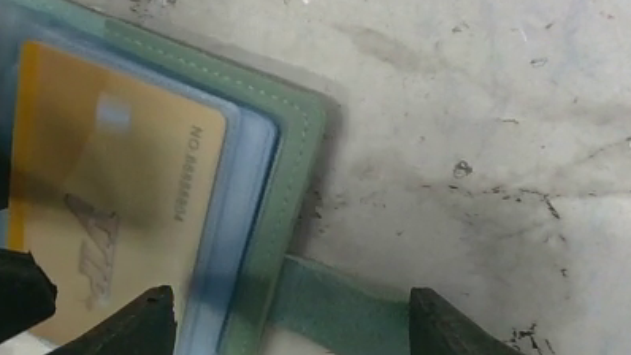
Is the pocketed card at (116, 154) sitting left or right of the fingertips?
Left

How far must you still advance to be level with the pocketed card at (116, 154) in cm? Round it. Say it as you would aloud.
Three centimetres

